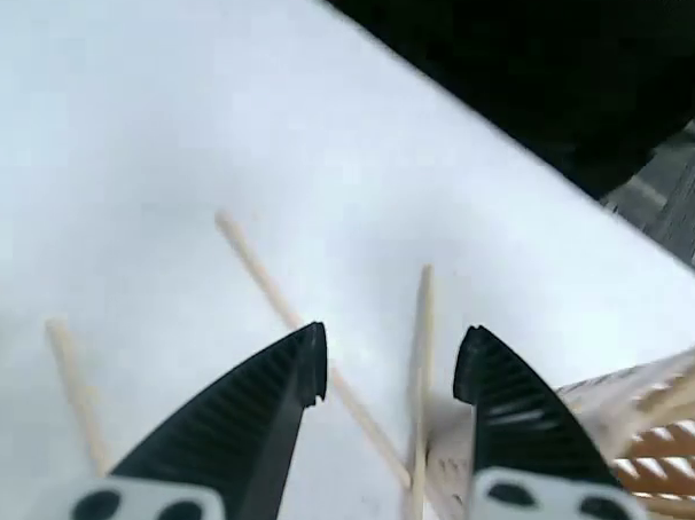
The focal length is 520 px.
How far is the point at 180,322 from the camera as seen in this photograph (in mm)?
282

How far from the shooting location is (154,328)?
0.912ft

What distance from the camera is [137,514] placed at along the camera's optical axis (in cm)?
7.0

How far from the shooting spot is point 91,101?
322mm

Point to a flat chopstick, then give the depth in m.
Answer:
(276, 299), 0.296 m

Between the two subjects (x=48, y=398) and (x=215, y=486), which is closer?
(x=215, y=486)

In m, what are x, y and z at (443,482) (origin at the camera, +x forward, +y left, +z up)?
(0.249, -0.046, -0.107)

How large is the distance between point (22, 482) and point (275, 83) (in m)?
0.272

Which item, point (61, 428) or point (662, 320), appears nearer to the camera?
point (61, 428)

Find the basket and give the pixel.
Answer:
(653,440)

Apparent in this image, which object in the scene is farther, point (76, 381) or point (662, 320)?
point (662, 320)

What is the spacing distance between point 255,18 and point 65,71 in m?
0.132

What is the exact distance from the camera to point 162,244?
296mm

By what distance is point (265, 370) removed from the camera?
0.338ft

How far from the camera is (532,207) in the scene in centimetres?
35.6

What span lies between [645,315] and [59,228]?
1.188ft

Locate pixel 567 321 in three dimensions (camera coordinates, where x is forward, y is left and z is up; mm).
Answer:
(327, -139, -39)

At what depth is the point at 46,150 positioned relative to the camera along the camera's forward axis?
304mm

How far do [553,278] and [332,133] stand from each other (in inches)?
6.89
